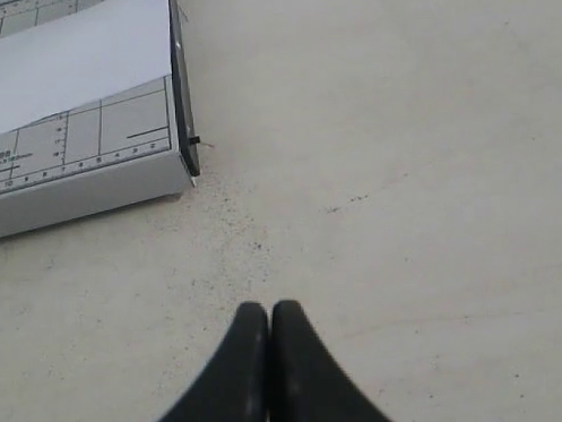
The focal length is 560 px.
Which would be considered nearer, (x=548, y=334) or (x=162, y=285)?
(x=548, y=334)

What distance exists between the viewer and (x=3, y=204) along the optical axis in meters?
0.298

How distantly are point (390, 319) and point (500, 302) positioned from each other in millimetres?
48

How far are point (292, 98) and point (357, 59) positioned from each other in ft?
0.171

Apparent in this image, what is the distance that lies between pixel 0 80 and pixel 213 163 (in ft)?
0.508

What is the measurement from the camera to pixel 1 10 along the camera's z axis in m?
0.414

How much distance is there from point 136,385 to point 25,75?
21.8cm

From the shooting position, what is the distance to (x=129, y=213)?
0.320 metres

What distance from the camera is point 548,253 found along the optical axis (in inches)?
10.19

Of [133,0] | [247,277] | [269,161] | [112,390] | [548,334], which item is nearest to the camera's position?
[548,334]

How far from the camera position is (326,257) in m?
0.279

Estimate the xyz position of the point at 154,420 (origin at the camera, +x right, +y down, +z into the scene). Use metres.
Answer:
(-0.055, 0.091, 0.247)

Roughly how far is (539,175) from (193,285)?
18.3 cm

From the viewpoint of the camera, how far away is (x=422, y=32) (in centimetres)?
36.5

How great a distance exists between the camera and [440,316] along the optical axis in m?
0.251

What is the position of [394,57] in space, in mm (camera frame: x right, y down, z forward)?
(73, -99, 357)

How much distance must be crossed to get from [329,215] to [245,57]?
15.2cm

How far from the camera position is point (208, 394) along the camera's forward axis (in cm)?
8.1

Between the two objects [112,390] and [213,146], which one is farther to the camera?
[213,146]

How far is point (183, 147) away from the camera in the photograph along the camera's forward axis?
0.981ft

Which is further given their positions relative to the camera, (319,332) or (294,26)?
(294,26)

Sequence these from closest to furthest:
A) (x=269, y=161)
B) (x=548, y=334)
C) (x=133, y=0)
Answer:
(x=548, y=334) < (x=269, y=161) < (x=133, y=0)

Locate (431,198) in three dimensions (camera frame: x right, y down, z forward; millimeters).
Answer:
(77, -6, 288)
